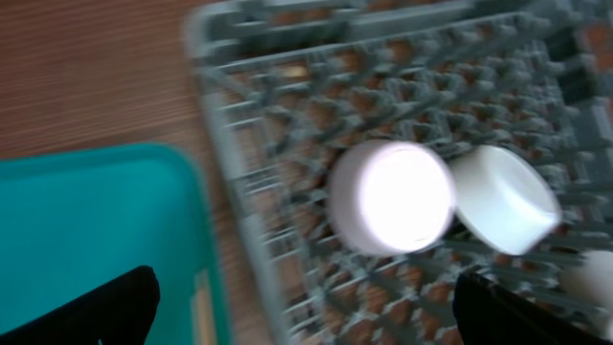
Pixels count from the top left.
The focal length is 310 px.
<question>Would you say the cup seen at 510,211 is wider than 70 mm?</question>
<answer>yes</answer>
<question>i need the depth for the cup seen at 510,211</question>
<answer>About 285 mm from the camera.</answer>
